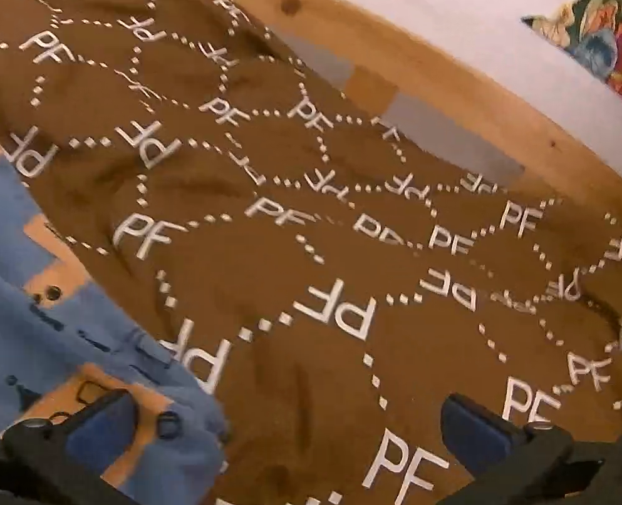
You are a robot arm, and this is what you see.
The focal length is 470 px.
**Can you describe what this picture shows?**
A brown fabric printed with white letters and dotted lines is spread out beside a wooden rail, with a blue and orange cloth at the left and dark gripper tips at the bottom.

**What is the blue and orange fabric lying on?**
The brown patterned fabric.

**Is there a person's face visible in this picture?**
No, there is no face in view.

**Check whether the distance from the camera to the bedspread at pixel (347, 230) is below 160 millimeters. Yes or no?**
no

